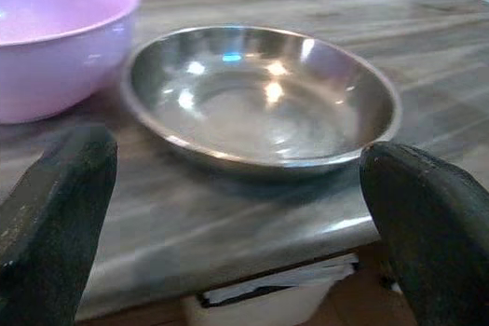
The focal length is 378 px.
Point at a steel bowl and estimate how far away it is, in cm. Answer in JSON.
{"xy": [261, 94], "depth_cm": 24.9}
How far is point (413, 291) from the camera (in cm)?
7.7
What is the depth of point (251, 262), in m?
0.155
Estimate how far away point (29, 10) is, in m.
0.251
